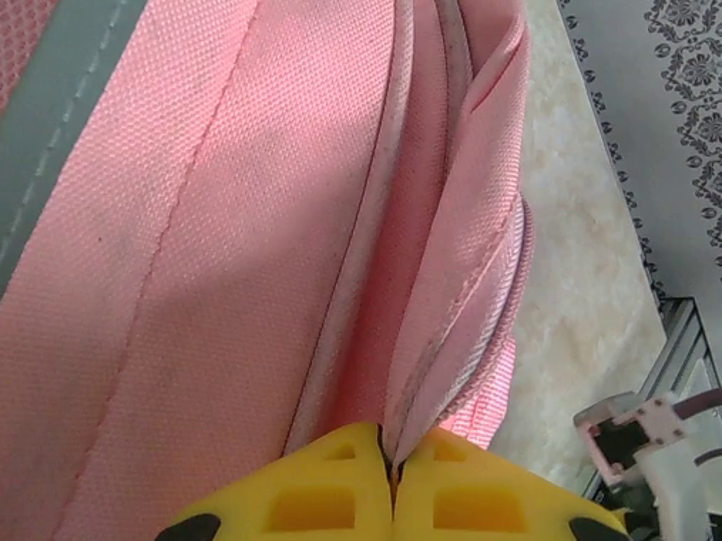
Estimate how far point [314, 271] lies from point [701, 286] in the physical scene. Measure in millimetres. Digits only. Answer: 642
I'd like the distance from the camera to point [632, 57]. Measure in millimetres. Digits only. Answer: 550
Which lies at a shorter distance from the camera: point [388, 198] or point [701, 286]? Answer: point [388, 198]
